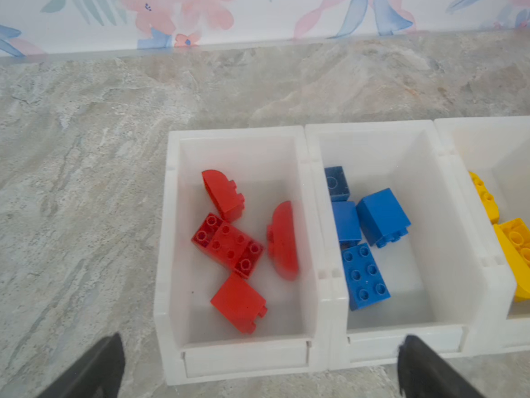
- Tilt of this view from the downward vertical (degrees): 25
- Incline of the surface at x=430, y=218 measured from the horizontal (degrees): 87
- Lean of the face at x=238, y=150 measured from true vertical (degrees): 1
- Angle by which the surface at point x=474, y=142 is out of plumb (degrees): 1
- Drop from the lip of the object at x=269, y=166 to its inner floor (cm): 8
